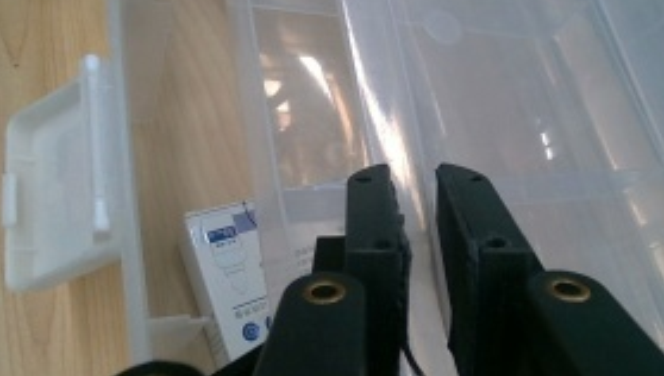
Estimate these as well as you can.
If you stretched a string from the spot at pixel (329, 351) straight to the spot at pixel (186, 310), how long would it be (cm)?
20
distance from the spot at pixel (189, 58) to the small carton at (229, 282) (cm)?
15
What's the distance from my viewpoint to the small carton at (229, 282) (cm)?
22
Which would the camera see as farther away: the spot at pixel (158, 374) or the spot at pixel (189, 58)?
spot at pixel (189, 58)
Depth reading at the spot at pixel (241, 141) (cm)?
29
Of the two, the spot at pixel (186, 310) and the spot at pixel (329, 351), which one is farther back?
spot at pixel (186, 310)
What's the range from the camera to the spot at pixel (155, 160) (cm)?
27
